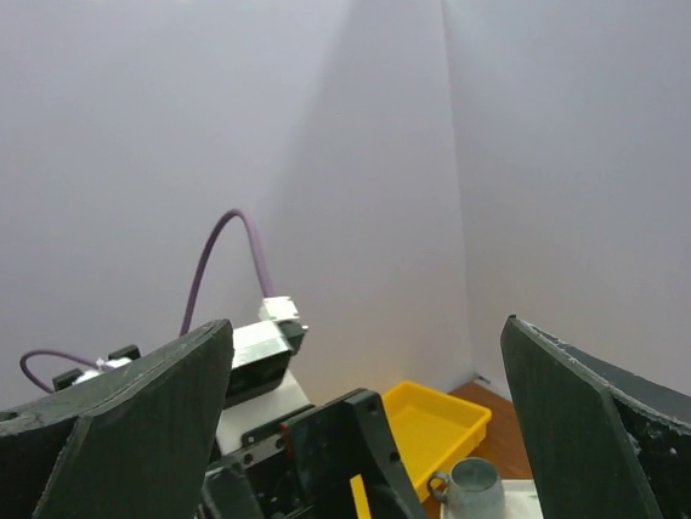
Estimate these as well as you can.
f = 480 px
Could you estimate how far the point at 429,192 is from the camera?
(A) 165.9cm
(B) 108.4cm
(B) 108.4cm
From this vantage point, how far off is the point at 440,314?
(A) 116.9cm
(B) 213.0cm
(A) 116.9cm
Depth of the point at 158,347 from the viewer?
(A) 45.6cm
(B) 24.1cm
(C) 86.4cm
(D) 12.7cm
(C) 86.4cm
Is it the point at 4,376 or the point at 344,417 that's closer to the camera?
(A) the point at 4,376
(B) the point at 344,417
(B) the point at 344,417
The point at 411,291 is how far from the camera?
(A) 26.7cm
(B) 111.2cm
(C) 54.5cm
(B) 111.2cm
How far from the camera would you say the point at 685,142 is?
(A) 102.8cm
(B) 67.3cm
(B) 67.3cm
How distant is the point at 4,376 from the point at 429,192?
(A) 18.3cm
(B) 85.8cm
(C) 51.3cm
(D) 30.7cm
(B) 85.8cm
